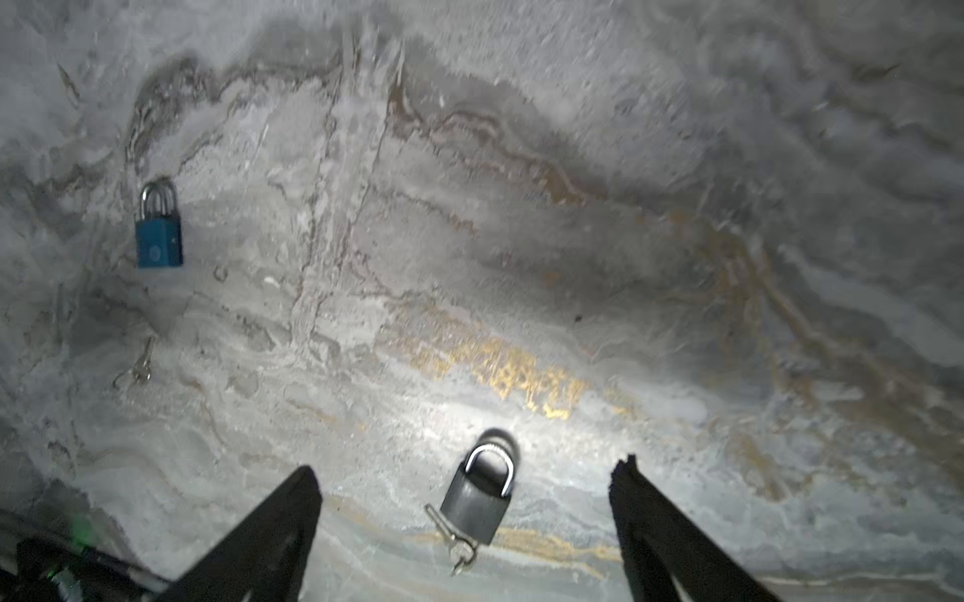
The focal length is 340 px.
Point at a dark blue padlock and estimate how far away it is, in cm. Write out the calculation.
Location: (158, 218)
Edges: (154, 181), (160, 267)
Span in pixels = sqrt((160 - 154)^2 + (267 - 181)^2) = 86 px
Actual span: about 6.4 cm
Distance = focal length * actual span / span in pixels = 340 * 6.4 / 86 = 25.3 cm
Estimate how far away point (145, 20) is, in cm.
26.2
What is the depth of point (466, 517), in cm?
17.9
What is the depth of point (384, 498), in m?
0.212
